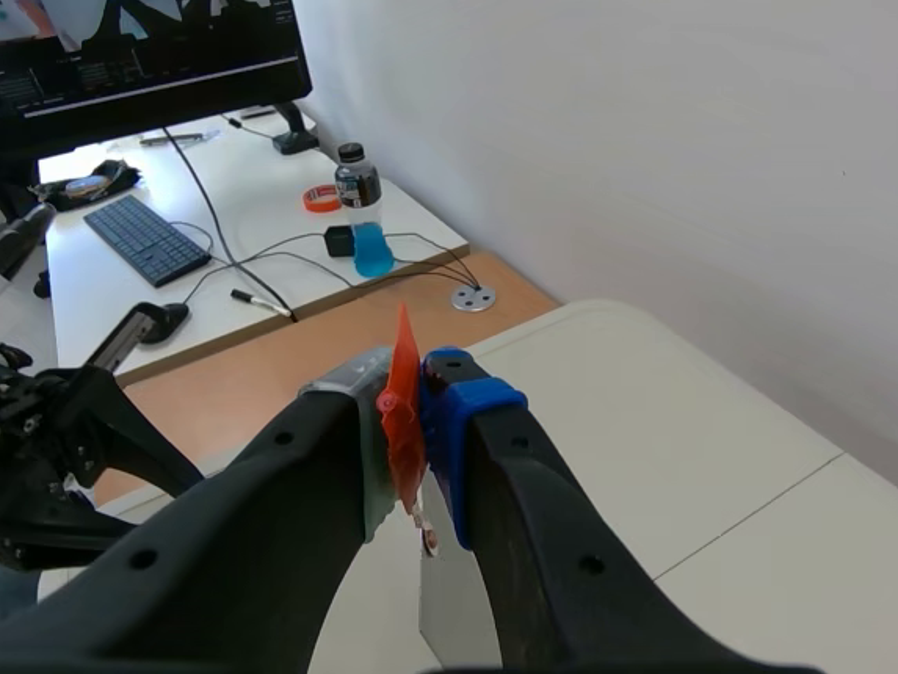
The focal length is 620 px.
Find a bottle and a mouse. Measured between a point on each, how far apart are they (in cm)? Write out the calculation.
Bottle: at (356, 179), depth ≈ 95.4 cm
Mouse: at (176, 312), depth ≈ 99.8 cm
Offset in the image plane ≈ 36.7 cm
Depth offset = 99.8 - 95.4 = 4.4 cm
Total distance = √(offset in the image plane² + depth offset²) = √(36.7² + 4.4²) = 37.0 cm
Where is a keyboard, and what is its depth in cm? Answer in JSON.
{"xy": [154, 250], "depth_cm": 116.9}
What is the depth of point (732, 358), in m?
0.72
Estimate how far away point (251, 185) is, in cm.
138.0
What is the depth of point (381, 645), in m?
0.38
